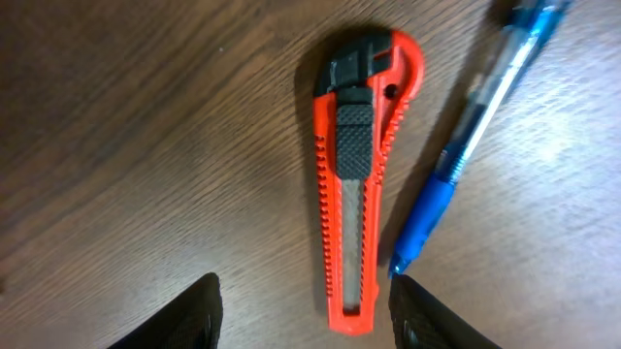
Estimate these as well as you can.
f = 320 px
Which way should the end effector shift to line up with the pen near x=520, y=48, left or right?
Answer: right
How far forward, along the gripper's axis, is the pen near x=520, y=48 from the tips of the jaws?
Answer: around 0.040 m
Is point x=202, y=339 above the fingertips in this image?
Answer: no
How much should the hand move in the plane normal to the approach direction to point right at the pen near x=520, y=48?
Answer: 0.071 m right / 0.066 m up
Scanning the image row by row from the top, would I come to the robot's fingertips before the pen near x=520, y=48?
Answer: no
